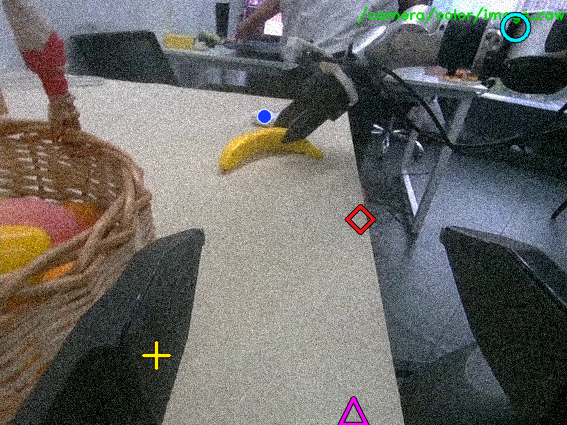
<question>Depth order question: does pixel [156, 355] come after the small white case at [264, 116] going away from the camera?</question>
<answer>no</answer>
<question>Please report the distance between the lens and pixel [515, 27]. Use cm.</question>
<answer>34.3 cm</answer>
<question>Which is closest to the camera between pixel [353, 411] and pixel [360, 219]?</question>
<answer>pixel [353, 411]</answer>
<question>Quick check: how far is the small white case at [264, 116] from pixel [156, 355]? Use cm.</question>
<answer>56.3 cm</answer>
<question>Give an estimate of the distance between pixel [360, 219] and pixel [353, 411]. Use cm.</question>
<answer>22.0 cm</answer>
